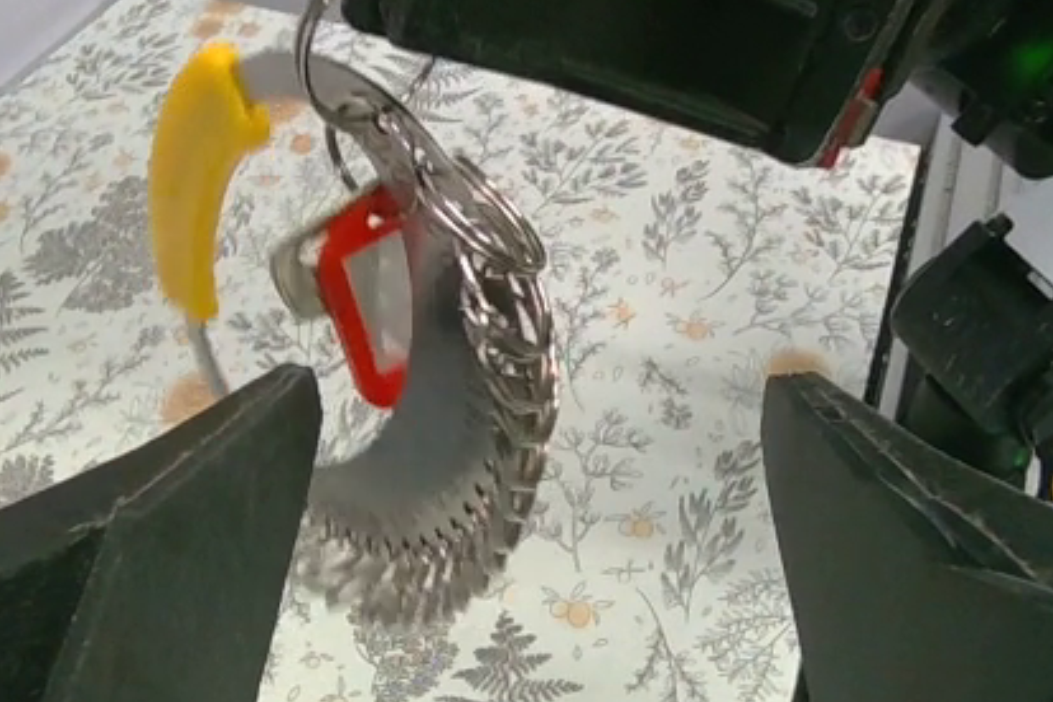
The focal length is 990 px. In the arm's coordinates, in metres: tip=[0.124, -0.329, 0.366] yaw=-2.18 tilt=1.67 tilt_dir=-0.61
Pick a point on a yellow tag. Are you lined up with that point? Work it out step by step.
Yellow tag: at (212, 123)
Where the gripper would land if lowered vertically: (535, 393)
Gap right in the image ≈ -0.054 m
Gap up in the image ≈ 0.040 m
Image right, in the arm's axes = (cos(yaw), sin(yaw)) = (cos(-2.18), sin(-2.18)) = (-0.572, -0.820)
Image up, in the arm's axes = (-sin(yaw), cos(yaw)) = (0.820, -0.572)
Move = gap right * image right + gap up * image up = -0.054 * (-0.572, -0.820) + 0.040 * (0.820, -0.572) = (0.064, 0.021) m
New position = tip + move = (0.124, -0.329) + (0.064, 0.021) = (0.188, -0.308) m
Length of the move = sqrt(0.064^2 + 0.021^2) = 0.067 m
Lined up (within 0.02 m)? 0.067 >= 0.02, so no
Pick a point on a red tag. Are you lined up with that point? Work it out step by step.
Red tag: at (364, 288)
Where the gripper would land if lowered vertically: (535, 393)
Gap right in the image ≈ -0.025 m
Gap up in the image ≈ 0.008 m
Image right, in the arm's axes = (cos(yaw), sin(yaw)) = (cos(-2.18), sin(-2.18)) = (-0.572, -0.820)
Image up, in the arm's axes = (-sin(yaw), cos(yaw)) = (0.820, -0.572)
Move = gap right * image right + gap up * image up = -0.025 * (-0.572, -0.820) + 0.008 * (0.820, -0.572) = (0.021, 0.016) m
New position = tip + move = (0.124, -0.329) + (0.021, 0.016) = (0.145, -0.313) m
Length of the move = sqrt(0.021^2 + 0.016^2) = 0.026 m
Lined up (within 0.02 m)? 0.026 >= 0.02, so no
